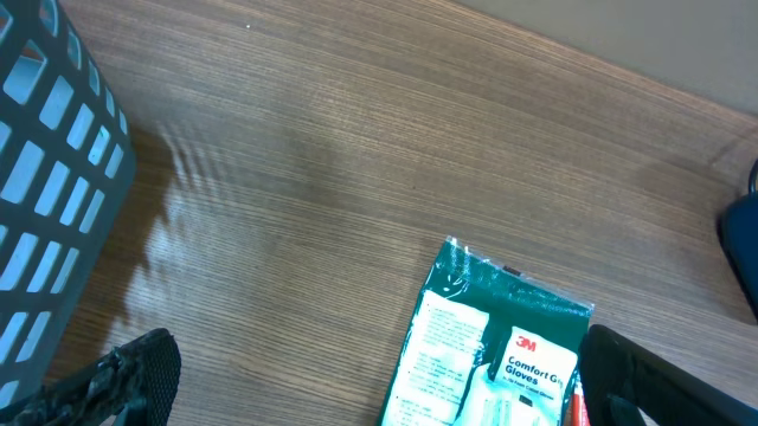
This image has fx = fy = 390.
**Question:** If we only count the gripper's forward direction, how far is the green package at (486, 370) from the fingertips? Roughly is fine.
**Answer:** Roughly 13 centimetres ahead of the tips.

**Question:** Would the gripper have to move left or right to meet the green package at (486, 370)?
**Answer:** Right, that's it.

